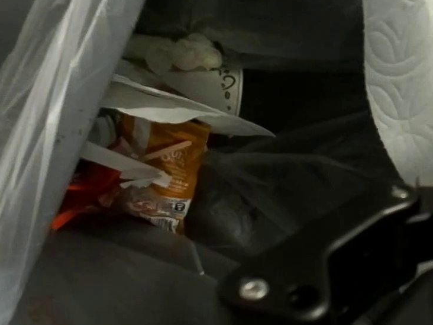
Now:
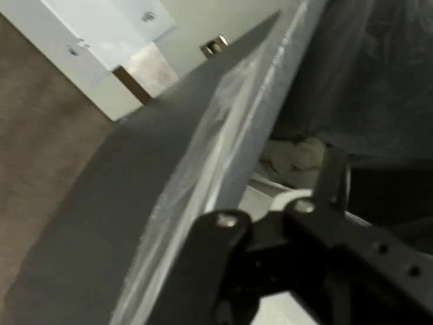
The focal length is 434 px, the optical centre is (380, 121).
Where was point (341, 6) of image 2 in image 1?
out of view
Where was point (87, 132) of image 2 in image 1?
out of view
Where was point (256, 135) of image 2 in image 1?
[115, 24]
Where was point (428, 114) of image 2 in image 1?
[332, 11]
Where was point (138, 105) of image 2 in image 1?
out of view
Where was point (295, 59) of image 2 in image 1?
out of view
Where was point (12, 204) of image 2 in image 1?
out of view
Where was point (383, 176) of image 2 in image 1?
[280, 78]
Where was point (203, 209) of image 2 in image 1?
[45, 121]
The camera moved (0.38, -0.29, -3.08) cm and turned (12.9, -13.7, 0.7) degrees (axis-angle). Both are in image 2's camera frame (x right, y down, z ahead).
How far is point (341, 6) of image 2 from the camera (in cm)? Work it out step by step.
In image 1: out of view, so can't triangulate
Depth by eye ≈ 39.2 cm
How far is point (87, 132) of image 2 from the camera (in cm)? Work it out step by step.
In image 1: out of view, so can't triangulate
Depth by eye ≈ 65.0 cm
